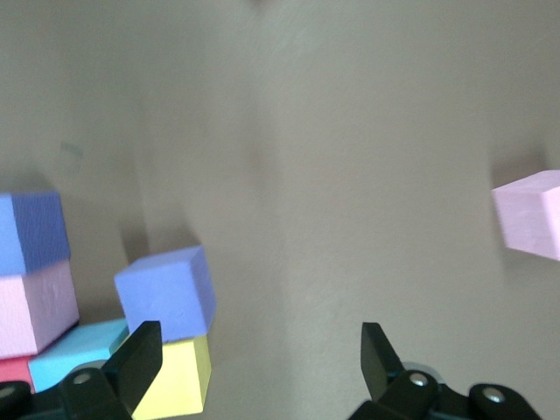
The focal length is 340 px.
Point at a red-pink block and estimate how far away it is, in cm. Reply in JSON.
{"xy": [528, 203], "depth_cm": 29.6}
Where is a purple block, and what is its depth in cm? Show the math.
Pixel: (33, 241)
Opposite edges: (31, 193), (35, 270)
Apparent size = √((35 − 31)² + (270 − 193)²) = 77 px
Actual size ≈ 6.0 cm
Distance from the camera = focal length × actual size ÷ apparent size = 340 × 6.0 ÷ 77 = 26.5 cm
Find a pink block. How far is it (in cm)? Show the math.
Pixel: (38, 301)
Opposite edges: (28, 275), (42, 349)
Apparent size = √((42 − 28)² + (349 − 275)²) = 75 px
Actual size ≈ 5.8 cm
Distance from the camera = focal length × actual size ÷ apparent size = 340 × 5.8 ÷ 75 = 26.3 cm
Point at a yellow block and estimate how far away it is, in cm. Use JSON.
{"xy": [176, 393], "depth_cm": 25.7}
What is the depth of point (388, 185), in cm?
32.2
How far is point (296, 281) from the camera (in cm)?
32.5
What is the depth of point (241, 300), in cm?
32.2
